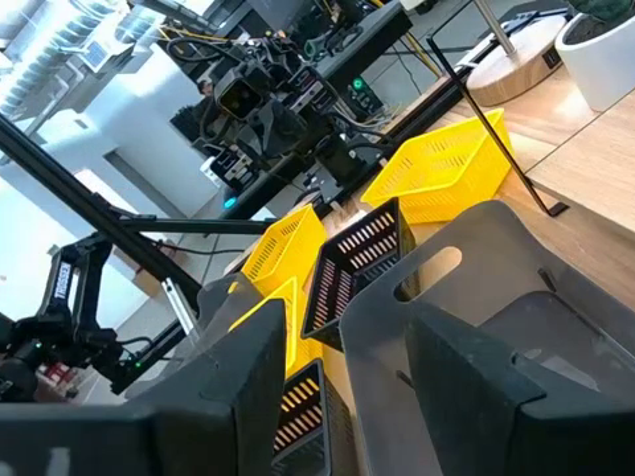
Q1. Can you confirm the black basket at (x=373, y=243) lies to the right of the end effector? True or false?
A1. True

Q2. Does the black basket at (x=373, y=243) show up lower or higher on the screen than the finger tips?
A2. Higher

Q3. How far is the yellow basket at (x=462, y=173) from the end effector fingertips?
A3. 327 millimeters

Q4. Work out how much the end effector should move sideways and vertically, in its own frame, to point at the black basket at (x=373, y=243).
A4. Right: 62 millimeters, down: 124 millimeters

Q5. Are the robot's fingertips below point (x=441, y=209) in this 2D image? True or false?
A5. True

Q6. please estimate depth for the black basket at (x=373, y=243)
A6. 500 millimeters

